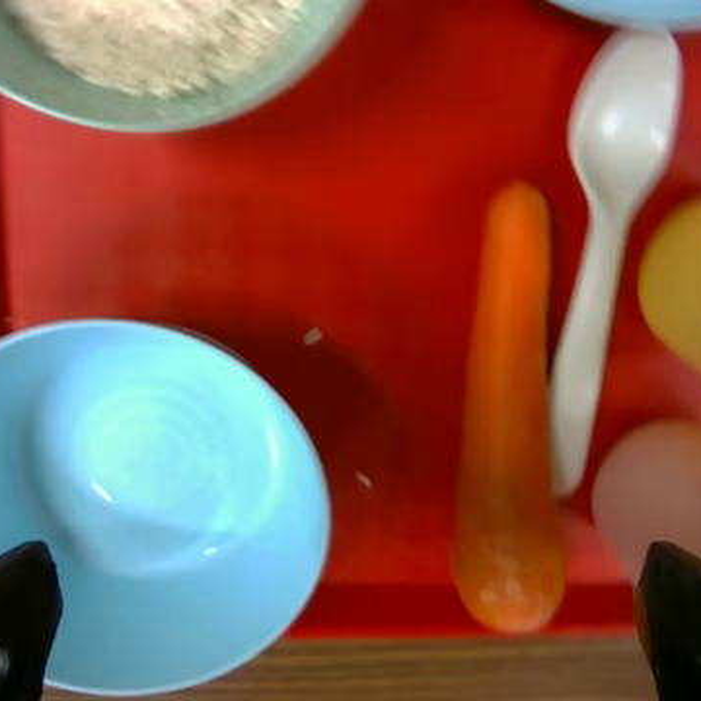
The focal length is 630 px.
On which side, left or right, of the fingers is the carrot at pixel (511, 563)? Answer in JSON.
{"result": "right"}
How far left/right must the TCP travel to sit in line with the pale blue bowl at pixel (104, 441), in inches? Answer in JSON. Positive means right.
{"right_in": -3.3}
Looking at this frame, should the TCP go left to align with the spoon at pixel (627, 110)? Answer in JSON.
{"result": false}
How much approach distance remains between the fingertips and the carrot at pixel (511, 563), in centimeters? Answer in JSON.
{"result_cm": 8.3}
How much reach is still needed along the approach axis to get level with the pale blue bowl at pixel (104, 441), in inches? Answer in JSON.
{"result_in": 4.3}
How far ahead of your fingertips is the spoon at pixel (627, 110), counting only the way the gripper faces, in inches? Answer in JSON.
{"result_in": 5.4}
